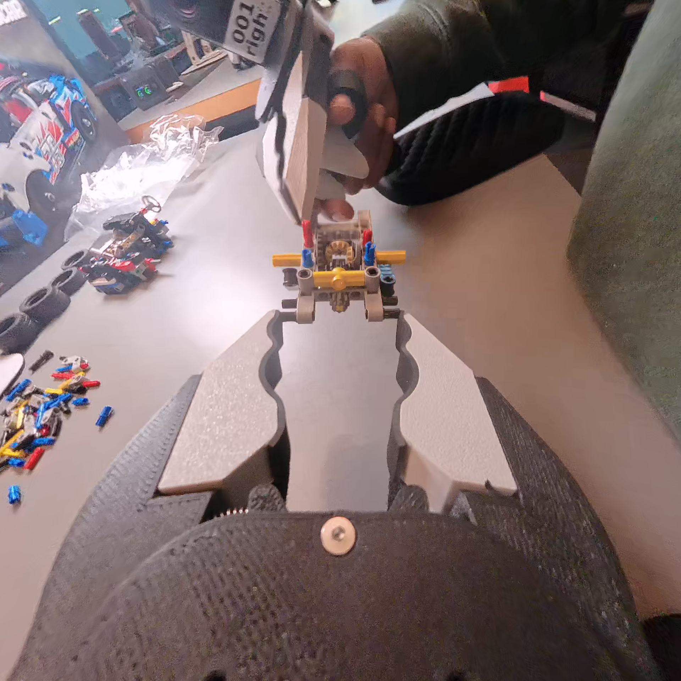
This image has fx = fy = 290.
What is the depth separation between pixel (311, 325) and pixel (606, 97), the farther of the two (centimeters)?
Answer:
35.2 centimetres
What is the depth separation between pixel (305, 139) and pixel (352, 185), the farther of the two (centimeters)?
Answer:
7.4 centimetres
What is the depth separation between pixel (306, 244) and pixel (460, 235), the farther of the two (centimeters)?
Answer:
8.3 centimetres
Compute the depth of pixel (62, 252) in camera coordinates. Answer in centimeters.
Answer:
47.4 centimetres
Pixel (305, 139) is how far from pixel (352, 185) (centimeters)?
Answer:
8.0 centimetres
